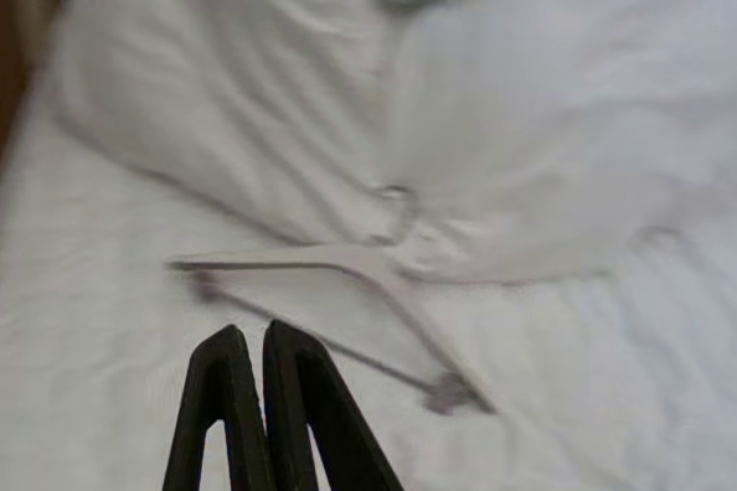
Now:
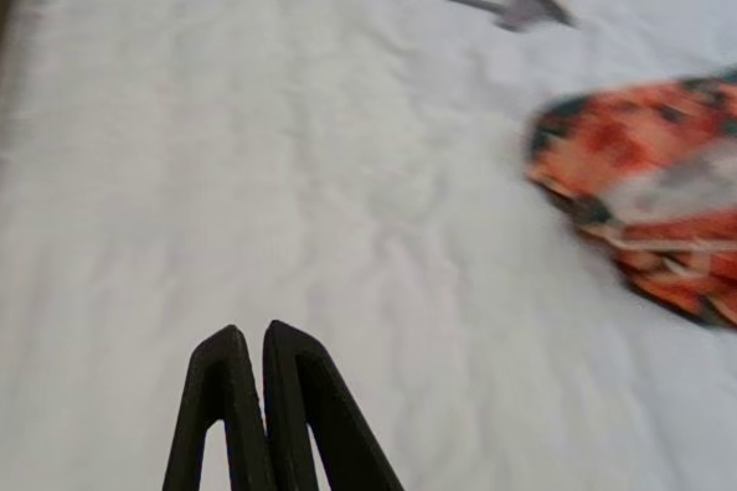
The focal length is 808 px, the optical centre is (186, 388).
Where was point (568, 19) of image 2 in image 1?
[491, 409]
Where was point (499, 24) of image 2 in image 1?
[426, 405]
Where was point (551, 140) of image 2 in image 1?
out of view
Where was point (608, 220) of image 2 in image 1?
out of view
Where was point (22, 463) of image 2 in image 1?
out of view
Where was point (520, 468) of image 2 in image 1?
out of view
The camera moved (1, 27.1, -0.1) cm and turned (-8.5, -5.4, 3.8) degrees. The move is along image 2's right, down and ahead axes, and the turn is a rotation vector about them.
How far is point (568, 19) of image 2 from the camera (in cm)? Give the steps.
Match in image 1: (491, 409)
Lens distortion: small
Without the rotation = (491, 409) rotated by (8.5, 5.4, -3.8) degrees = (582, 263)
Shift in y = 263 - 19 = 244 px
Pixels from centre = 263 - 388 = -125 px
Depth = (focal length · move down - pixels from centre · move ahead) / shift = (808 · 27.1 - (-125) · (-0.1)) / 244 = (21896.8 - 12.5) / 244 = 21884.3 / 244 = 89.7 cm
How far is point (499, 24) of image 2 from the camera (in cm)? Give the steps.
Match in image 1: (426, 405)
Lens distortion: small
Without the rotation = (426, 405) rotated by (8.5, 5.4, -3.8) degrees = (511, 264)
Shift in y = 264 - 24 = 240 px
Pixels from centre = 264 - 388 = -124 px
Depth = (focal length · move down - pixels from centre · move ahead) / shift = (808 · 27.1 - (-124) · (-0.1)) / 240 = (21896.8 - 12.4) / 240 = 21884.4 / 240 = 91.2 cm
